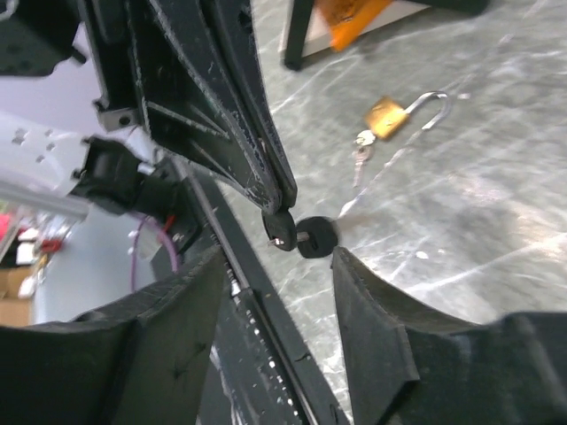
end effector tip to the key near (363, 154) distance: 23 cm
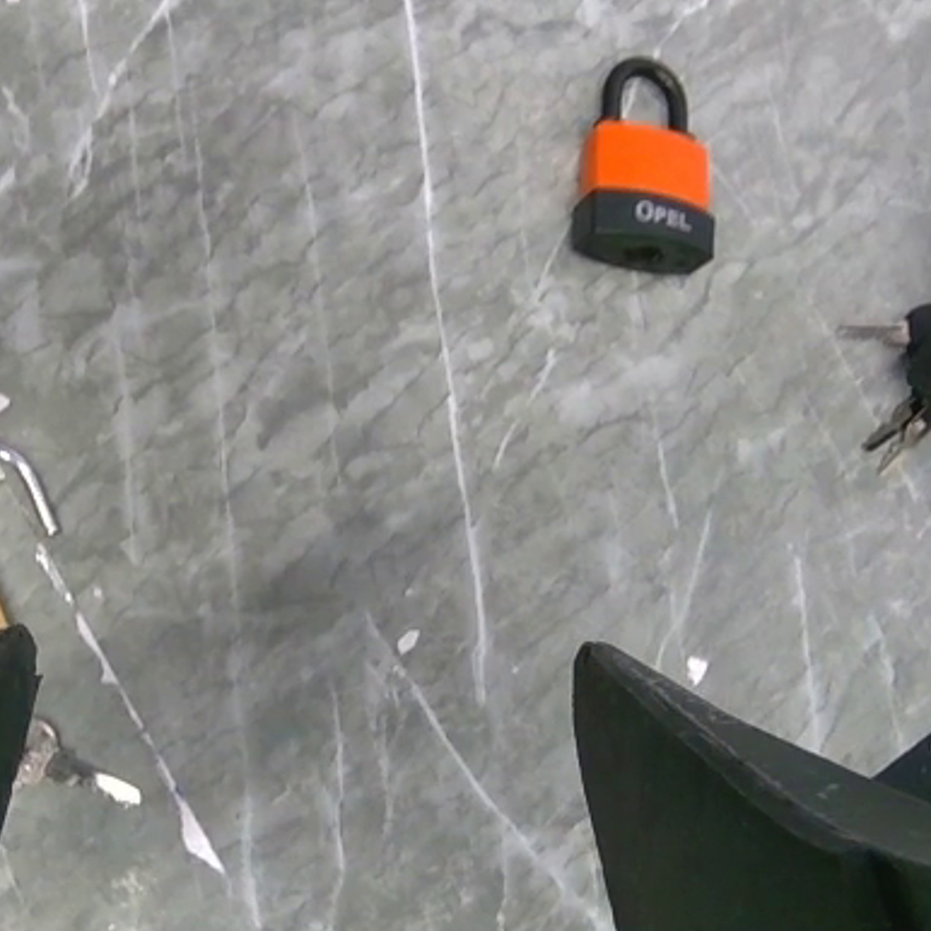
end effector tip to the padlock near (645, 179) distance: 23 cm
